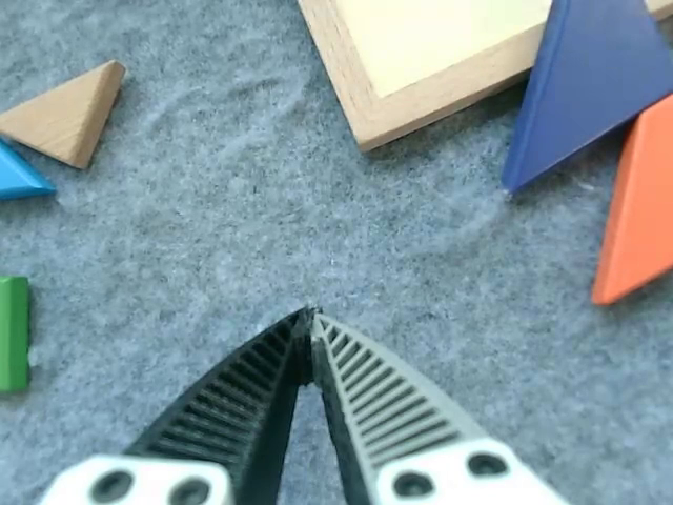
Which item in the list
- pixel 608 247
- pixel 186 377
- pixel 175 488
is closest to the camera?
pixel 175 488

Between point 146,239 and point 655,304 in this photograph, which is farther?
point 146,239

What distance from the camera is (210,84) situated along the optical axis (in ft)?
0.471

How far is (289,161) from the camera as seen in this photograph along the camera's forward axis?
5.42 inches

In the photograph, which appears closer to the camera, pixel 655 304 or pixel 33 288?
pixel 655 304

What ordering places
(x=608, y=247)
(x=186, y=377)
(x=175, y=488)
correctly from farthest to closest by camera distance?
(x=186, y=377)
(x=608, y=247)
(x=175, y=488)

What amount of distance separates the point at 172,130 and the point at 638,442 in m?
0.153

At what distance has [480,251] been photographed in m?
0.127

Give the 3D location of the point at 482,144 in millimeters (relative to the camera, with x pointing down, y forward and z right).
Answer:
(-30, 129, 39)

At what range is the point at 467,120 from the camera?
0.130 metres

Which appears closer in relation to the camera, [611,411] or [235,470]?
[235,470]

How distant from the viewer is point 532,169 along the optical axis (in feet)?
0.386

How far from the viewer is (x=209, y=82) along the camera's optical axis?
14.4 centimetres

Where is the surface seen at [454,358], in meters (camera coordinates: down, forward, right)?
(0.027, 0.126, 0.031)

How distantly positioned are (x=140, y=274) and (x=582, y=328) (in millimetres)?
124

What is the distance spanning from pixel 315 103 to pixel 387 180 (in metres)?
0.031

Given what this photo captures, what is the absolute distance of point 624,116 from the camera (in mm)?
114

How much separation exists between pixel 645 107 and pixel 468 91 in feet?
0.136

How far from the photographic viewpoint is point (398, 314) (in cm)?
12.9

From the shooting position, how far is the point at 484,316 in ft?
0.412

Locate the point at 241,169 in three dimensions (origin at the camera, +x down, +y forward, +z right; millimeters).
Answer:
(-25, 140, -28)

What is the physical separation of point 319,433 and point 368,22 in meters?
0.115
